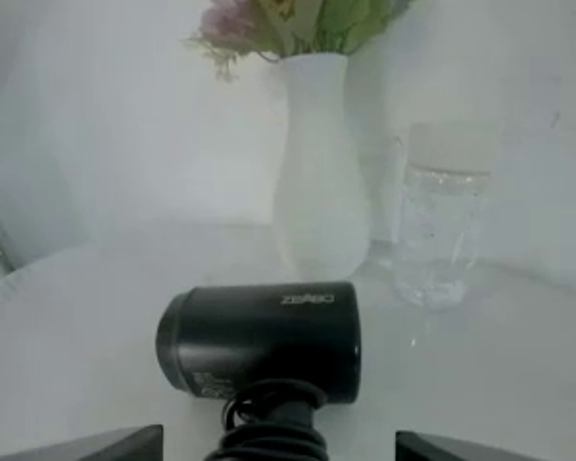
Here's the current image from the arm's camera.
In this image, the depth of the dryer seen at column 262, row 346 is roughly 0.135 m.
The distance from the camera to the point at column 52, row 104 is 0.657 m.
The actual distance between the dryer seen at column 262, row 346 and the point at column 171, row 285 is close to 0.213 m.
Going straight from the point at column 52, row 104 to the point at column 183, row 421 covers 0.895 m.
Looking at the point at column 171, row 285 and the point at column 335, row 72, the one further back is the point at column 171, row 285.
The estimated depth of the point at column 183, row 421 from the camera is 0.157 m.
